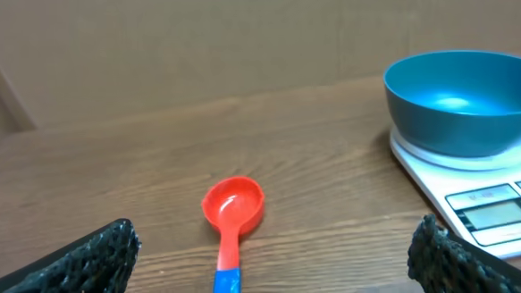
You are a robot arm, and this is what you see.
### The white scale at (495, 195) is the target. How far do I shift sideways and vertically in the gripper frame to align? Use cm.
right 20.7 centimetres and down 10.2 centimetres

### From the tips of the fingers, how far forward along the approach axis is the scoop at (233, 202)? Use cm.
about 19.1 centimetres

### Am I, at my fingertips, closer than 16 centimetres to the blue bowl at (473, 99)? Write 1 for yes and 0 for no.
0

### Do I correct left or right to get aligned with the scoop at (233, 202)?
left

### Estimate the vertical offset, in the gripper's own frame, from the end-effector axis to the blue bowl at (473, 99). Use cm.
down 5.3 centimetres

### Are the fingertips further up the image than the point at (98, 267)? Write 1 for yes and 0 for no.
1

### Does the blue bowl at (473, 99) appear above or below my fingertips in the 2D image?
above

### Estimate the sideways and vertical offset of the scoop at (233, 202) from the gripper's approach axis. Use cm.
left 5.2 centimetres and down 14.4 centimetres

